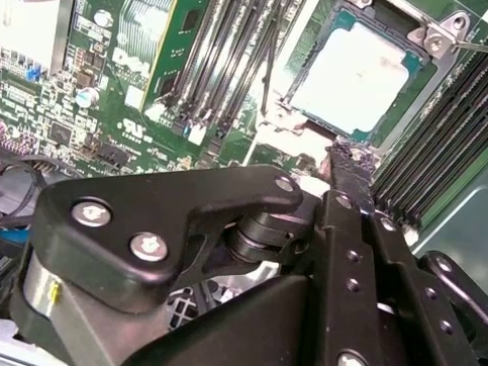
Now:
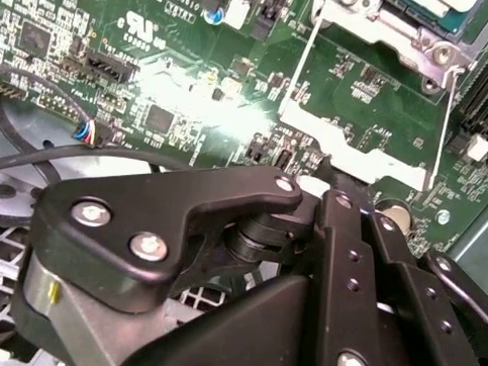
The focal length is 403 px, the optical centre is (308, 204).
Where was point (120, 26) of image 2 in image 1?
[119, 127]
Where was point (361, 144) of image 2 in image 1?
hidden
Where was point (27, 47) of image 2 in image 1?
[56, 138]
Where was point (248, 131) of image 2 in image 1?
hidden
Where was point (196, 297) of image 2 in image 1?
[186, 302]
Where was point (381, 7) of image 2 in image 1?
[305, 124]
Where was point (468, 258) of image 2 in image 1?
hidden
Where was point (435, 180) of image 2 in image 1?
hidden
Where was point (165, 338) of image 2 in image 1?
on the gripper
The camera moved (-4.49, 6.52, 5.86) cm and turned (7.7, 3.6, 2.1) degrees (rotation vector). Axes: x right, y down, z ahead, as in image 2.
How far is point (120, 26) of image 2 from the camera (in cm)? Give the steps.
Same point in image 1: (119, 127)
Lens distortion: small
Corrected for the turn = (119, 127) rotated by (-7.7, -3.6, -2.1) degrees = (89, 188)
Shift in y = 188 - 26 = 162 px
Pixels from centre = 188 - 204 = -16 px
Depth = (focal length * move down - pixels from centre * move ahead) / shift = (403 * 6.52 - (-16) * 5.86) / 162 = (2627.56 - (-93.76)) / 162 = 2721.32 / 162 = 16.8 cm
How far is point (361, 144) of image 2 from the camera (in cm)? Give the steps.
Same point in image 1: hidden, so can't triangulate
Estimated depth: about 19.0 cm
